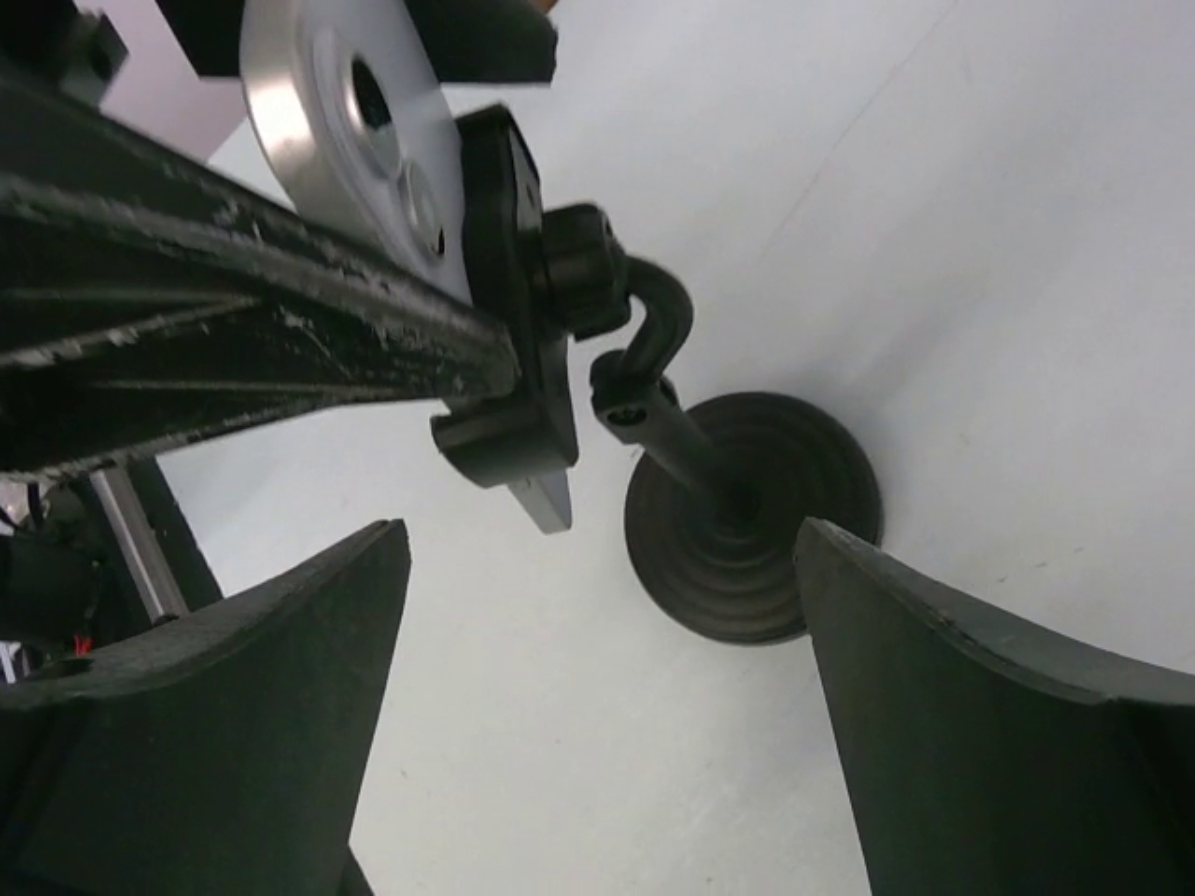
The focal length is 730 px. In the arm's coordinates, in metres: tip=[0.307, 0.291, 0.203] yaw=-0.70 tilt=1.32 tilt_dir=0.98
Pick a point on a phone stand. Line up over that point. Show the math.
Phone stand: at (747, 514)
Spot straight below the gripper: (770, 655)
Error right in the image: about -0.002 m
Error up in the image: about 0.057 m
Image right, in the arm's axes = (cos(yaw), sin(yaw)) = (cos(-0.70), sin(-0.70)) = (0.765, -0.644)
Image up, in the arm's axes = (-sin(yaw), cos(yaw)) = (0.644, 0.765)
Move = error right * image right + error up * image up = -0.002 * (0.765, -0.644) + 0.057 * (0.644, 0.765) = (0.035, 0.045) m
Target = tip + move = (0.307, 0.291) + (0.035, 0.045) = (0.342, 0.336) m
Length of the move = sqrt(0.035^2 + 0.045^2) = 0.057 m
Lined up already (within 0.02 m)? 0.057 >= 0.02, so no
